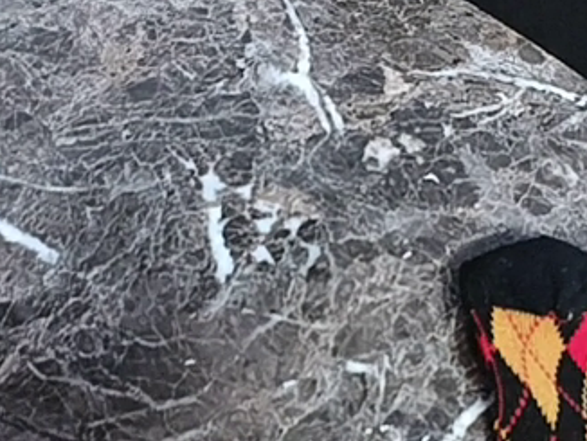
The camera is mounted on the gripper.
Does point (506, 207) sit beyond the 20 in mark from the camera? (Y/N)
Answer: N
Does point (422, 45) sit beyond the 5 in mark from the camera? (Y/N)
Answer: Y
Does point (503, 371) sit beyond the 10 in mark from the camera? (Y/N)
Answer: N
